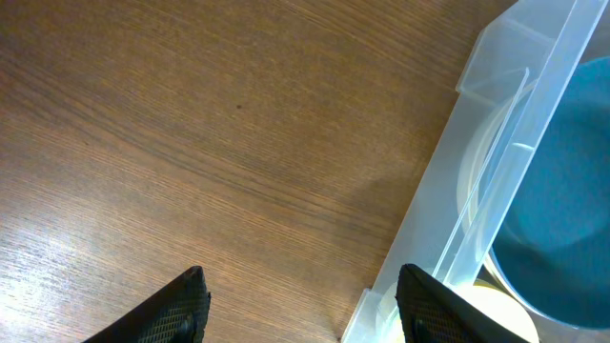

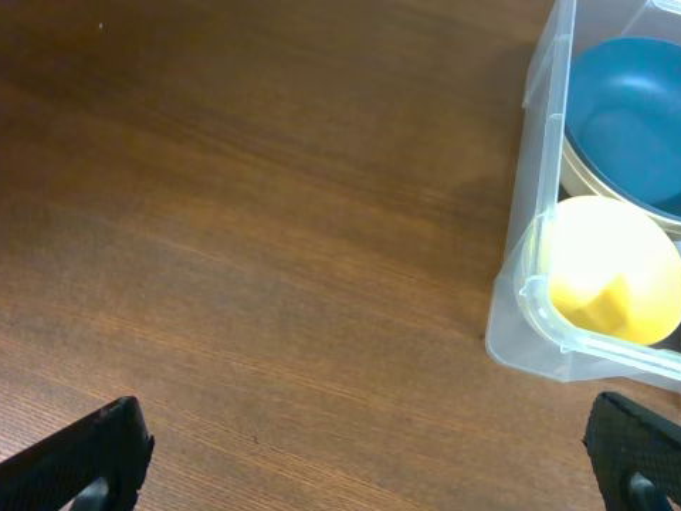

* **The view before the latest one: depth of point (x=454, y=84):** 0.289 meters.
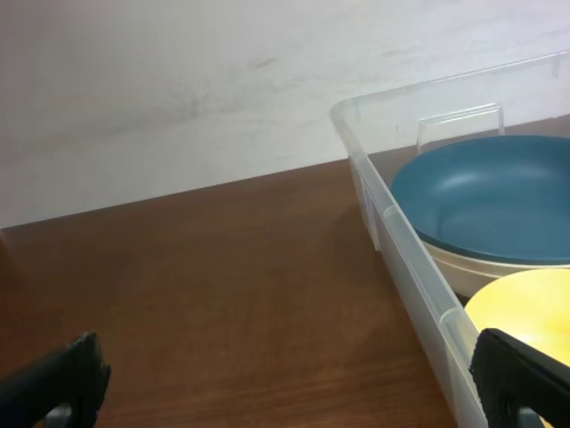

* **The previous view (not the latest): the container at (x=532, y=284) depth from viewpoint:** 0.253 meters.
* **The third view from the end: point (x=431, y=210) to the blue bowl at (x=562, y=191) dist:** 0.124 meters.
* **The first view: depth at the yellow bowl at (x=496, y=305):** 0.232 meters.
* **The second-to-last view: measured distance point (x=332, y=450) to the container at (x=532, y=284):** 0.185 meters.
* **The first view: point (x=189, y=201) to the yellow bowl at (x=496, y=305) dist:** 0.265 meters.
